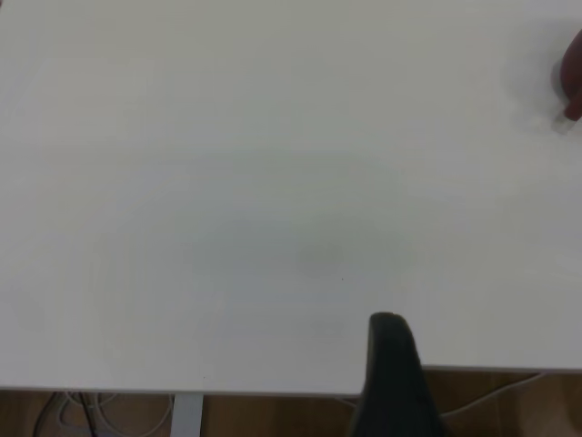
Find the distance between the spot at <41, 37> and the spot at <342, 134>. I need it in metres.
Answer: 0.330
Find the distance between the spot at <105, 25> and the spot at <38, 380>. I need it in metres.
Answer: 0.365
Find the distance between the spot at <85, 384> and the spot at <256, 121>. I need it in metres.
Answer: 0.280
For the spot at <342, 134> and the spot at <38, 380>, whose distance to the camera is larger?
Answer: spot at <342, 134>
